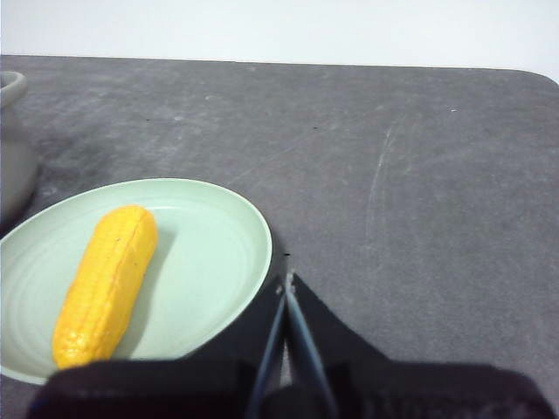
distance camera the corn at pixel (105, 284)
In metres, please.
0.238 m
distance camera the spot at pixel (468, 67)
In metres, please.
0.721 m
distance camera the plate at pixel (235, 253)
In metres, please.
0.307 m
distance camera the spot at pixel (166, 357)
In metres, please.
0.233 m
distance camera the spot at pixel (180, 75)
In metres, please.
0.695 m
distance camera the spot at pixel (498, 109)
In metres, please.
0.557 m
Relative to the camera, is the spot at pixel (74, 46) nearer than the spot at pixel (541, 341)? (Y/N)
N
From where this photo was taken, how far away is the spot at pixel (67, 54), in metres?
0.795 m
